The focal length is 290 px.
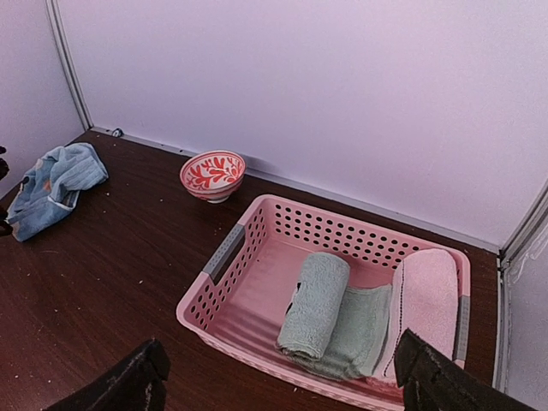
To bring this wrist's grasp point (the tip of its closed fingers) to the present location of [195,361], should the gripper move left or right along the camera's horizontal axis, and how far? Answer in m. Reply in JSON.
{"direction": "left", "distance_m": 0.102}

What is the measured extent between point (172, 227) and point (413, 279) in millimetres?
377

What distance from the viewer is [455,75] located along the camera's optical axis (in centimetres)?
32.0

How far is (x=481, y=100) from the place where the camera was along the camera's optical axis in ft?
1.048

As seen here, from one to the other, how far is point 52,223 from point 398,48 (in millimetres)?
690

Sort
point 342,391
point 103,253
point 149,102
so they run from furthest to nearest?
point 149,102, point 103,253, point 342,391

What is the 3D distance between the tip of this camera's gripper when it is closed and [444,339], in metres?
0.225

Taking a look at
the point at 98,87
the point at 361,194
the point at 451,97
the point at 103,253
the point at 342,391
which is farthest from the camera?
the point at 98,87

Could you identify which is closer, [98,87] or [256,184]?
[256,184]

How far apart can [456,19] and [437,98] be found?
0.118m

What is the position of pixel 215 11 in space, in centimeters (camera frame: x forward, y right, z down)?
(41.5, -10.8, -32.9)

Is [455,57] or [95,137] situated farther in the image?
[95,137]

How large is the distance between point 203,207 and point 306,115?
23.9 centimetres

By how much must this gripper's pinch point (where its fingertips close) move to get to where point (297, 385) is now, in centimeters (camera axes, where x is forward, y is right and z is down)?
(19.4, 2.0, 15.2)

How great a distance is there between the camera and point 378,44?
1.137 feet

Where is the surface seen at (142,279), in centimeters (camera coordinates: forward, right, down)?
(39.4, -20.3, 11.3)

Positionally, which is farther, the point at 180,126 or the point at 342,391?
the point at 180,126

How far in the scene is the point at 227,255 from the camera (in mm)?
334

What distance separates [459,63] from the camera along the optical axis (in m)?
0.307

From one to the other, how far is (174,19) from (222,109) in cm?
20.9

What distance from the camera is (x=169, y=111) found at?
0.609m

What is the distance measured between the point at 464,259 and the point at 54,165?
794 mm

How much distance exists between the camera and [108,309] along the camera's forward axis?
353 millimetres

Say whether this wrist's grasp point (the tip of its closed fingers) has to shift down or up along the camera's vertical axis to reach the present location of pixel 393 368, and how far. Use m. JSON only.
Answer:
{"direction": "down", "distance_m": 0.107}

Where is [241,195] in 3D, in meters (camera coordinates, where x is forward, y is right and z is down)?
(0.526, -0.066, -0.015)

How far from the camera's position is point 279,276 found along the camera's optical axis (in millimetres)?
397

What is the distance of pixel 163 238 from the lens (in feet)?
1.484
